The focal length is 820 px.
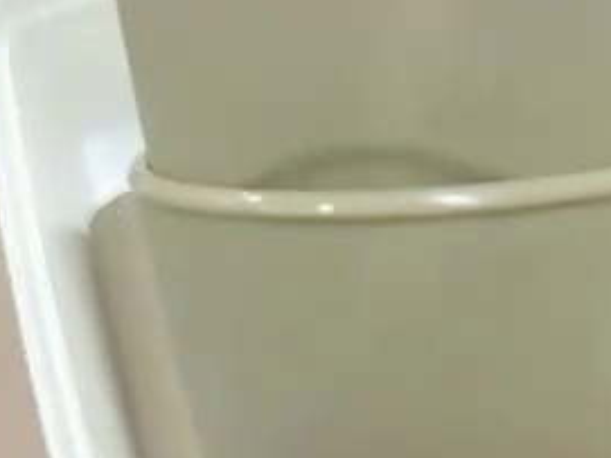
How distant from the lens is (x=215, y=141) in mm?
75

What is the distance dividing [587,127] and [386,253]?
0.021 m

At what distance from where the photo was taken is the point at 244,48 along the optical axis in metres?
0.070

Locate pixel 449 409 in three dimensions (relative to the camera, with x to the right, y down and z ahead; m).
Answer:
(0.014, 0.017, 0.076)

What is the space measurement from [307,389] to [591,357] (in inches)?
1.11

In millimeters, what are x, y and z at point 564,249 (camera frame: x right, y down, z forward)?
(23, 2, 69)

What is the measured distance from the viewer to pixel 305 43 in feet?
0.223

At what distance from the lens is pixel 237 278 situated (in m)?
0.078

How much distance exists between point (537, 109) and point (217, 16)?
29 mm

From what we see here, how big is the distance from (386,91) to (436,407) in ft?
0.100

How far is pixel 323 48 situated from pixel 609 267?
0.033 m

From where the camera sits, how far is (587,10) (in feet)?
0.210

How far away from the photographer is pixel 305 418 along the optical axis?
0.081m

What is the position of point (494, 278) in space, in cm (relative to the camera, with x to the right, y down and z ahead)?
(1.7, 0.4, 7.0)

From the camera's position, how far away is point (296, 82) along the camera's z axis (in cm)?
7.0

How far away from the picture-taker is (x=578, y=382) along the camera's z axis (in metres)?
0.074

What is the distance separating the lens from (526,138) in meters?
0.067
